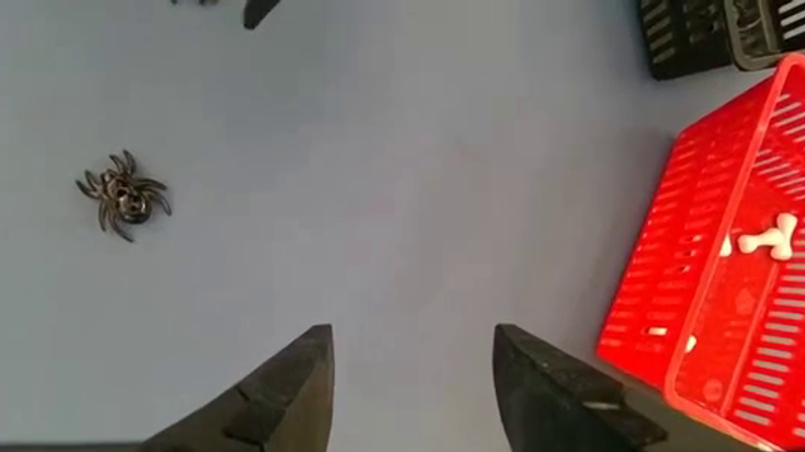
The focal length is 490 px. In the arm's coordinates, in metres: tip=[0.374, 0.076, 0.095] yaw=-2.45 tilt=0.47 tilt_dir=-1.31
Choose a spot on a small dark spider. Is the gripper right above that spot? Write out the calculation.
Small dark spider: pixel (124, 193)
Where the gripper would land: (345, 329)
Offset right in the picture: about -0.087 m
Offset up in the picture: about 0.052 m
Picture right, in the arm's axes = (cos(yaw), sin(yaw)) = (cos(-2.45), sin(-2.45)) = (-0.770, -0.638)
Picture up, in the arm's axes = (-sin(yaw), cos(yaw)) = (0.638, -0.770)
Move = offset right * picture right + offset up * picture up = -0.087 * (-0.770, -0.638) + 0.052 * (0.638, -0.770) = (0.100, 0.015) m
Goal = tip + move = (0.374, 0.076) + (0.100, 0.015) = (0.474, 0.091) m
Distance to move = sqrt(0.100^2 + 0.015^2) = 0.101 m
Lined up (within 0.02 m)? 0.101 >= 0.02, so no
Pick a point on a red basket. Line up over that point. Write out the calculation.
Red basket: pixel (768, 338)
Where the gripper would land: (345, 329)
Offset right in the picture: about 0.223 m
Offset up in the picture: about -0.005 m
Picture right, in the arm's axes = (cos(yaw), sin(yaw)) = (cos(-2.45), sin(-2.45)) = (-0.770, -0.638)
Picture up, in the arm's axes = (-sin(yaw), cos(yaw)) = (0.638, -0.770)
Move = offset right * picture right + offset up * picture up = 0.223 * (-0.770, -0.638) + (-0.005) * (0.638, -0.770) = (-0.175, -0.138) m
Goal = tip + move = (0.374, 0.076) + (-0.175, -0.138) = (0.199, -0.062) m
Distance to move = sqrt((-0.175)^2 + (-0.138)^2) = 0.223 m
Lined up to begin with (within 0.02 m)? 0.223 >= 0.02, so no
